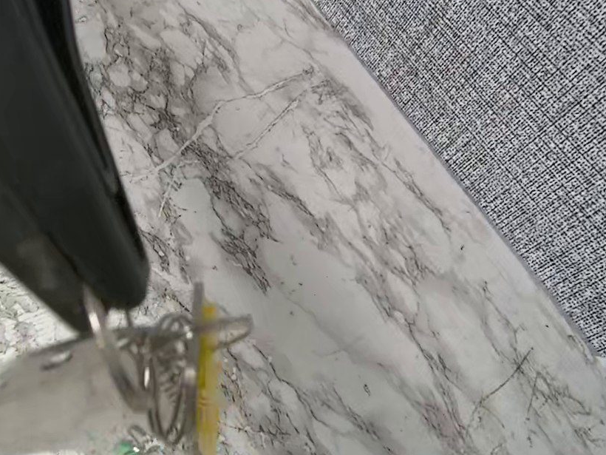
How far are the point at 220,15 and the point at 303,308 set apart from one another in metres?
0.369

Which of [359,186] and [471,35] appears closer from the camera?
[359,186]

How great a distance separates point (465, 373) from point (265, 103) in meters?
0.329

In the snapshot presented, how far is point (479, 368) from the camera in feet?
1.685

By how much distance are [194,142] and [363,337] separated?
0.238m

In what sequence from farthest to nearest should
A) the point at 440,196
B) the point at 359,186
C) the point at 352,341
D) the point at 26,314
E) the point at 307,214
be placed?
the point at 440,196 → the point at 359,186 → the point at 307,214 → the point at 352,341 → the point at 26,314

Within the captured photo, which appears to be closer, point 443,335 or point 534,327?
point 443,335

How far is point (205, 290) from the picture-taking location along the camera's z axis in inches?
16.24

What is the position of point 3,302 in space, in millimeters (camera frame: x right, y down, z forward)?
(-217, 51, 326)

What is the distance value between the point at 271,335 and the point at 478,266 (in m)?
0.275

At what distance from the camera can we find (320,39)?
682 millimetres

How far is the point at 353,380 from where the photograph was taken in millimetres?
438

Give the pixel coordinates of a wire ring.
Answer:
(100, 331)

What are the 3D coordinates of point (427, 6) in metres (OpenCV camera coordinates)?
(0.148, -0.258, 0.662)

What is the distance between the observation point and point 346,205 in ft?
1.779

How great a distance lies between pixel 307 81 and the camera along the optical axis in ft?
2.041

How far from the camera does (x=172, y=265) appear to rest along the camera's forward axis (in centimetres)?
40.7

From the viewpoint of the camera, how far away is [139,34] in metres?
0.530
